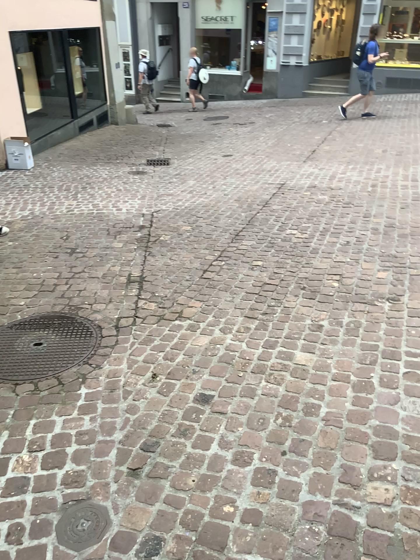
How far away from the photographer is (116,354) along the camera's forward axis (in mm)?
2705

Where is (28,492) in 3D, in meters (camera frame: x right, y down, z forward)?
(-0.71, 0.86, 1.84)

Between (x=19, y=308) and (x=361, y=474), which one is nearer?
(x=361, y=474)

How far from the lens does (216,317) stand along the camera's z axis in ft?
9.81

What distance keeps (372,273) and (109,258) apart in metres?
2.13

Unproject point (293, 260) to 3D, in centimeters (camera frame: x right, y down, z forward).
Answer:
(67, -11, 368)

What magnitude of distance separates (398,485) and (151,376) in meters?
1.30

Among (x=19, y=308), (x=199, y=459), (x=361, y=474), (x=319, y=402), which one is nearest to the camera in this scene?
(x=361, y=474)

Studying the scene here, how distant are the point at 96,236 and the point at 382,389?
3.12 m

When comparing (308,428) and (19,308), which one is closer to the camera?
(308,428)

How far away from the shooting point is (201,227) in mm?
4621

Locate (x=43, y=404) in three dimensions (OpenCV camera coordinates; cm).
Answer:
(-82, 65, 231)

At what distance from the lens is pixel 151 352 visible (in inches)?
106

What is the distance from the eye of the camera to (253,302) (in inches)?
123

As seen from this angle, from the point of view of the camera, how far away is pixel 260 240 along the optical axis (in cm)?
415

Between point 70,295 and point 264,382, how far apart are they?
1.70 m

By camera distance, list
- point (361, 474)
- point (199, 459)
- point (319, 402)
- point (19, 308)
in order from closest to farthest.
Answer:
point (361, 474)
point (199, 459)
point (319, 402)
point (19, 308)

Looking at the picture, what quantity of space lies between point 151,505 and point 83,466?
1.21ft

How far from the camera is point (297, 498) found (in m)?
1.72

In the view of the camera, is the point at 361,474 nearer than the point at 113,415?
Yes

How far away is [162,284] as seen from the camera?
11.5 ft

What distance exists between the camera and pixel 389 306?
289cm

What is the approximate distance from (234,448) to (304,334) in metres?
0.93
